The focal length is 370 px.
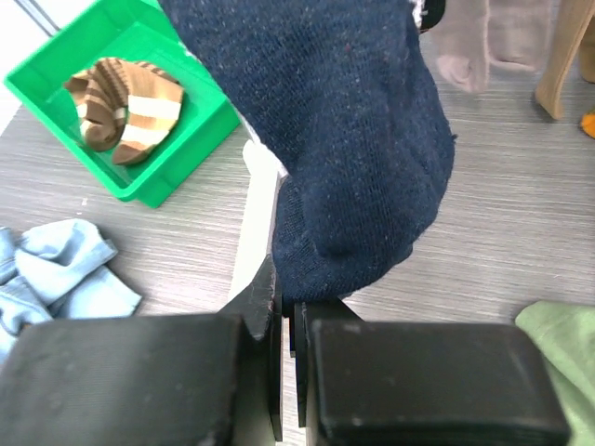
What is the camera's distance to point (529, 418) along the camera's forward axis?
2.9cm

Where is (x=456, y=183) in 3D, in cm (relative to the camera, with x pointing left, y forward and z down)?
(-16.6, 38.4, -4.1)

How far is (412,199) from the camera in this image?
0.243 ft

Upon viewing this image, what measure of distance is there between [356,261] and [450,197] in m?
0.337

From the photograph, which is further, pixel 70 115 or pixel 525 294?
pixel 70 115

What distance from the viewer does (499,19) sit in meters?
0.461

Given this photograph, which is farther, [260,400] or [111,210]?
[111,210]

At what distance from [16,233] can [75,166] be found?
120mm

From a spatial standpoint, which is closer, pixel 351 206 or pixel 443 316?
pixel 351 206

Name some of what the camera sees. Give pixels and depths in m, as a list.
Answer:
- navy sock (344, 139): 0.062 m
- striped sock (125, 111): 0.543 m

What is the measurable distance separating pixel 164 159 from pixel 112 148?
0.546ft

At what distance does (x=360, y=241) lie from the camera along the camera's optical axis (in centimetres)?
7.2

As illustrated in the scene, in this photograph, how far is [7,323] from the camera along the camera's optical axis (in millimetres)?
377

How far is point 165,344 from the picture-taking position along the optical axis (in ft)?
0.109

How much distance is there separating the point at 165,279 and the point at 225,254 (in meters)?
0.076

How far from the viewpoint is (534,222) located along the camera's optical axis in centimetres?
34.9

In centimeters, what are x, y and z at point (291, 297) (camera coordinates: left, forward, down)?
(0.2, 8.8, 1.8)

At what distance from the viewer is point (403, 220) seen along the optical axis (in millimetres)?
73
